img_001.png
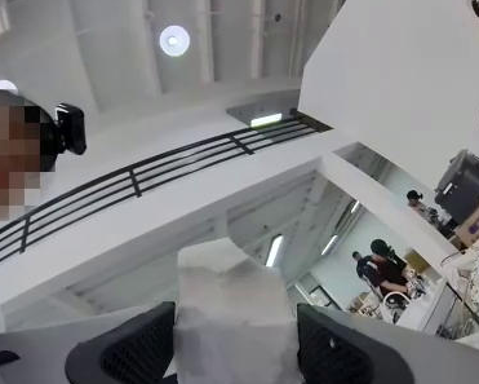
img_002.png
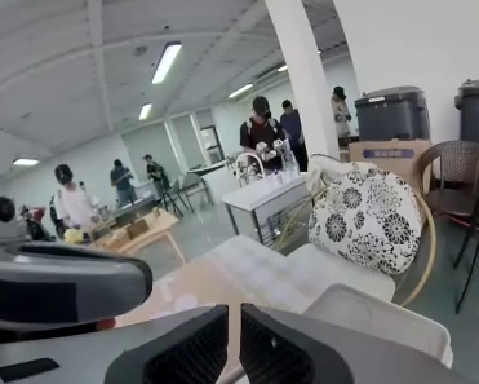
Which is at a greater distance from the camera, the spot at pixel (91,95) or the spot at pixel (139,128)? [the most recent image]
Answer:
Probably the spot at pixel (139,128).
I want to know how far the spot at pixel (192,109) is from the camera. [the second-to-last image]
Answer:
Somewhere near 11.8 ft.
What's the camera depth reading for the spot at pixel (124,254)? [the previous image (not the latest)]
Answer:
The camera is 4.5 ft from the spot at pixel (124,254).
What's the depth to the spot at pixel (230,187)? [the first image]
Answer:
Maybe 5.9 ft.
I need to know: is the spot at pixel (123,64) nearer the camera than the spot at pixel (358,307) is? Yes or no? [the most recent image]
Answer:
no
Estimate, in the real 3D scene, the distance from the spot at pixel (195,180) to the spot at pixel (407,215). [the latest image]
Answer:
Looks like 13.5 ft.
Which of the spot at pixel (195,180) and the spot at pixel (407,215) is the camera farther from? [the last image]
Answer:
The spot at pixel (195,180) lies farther out.
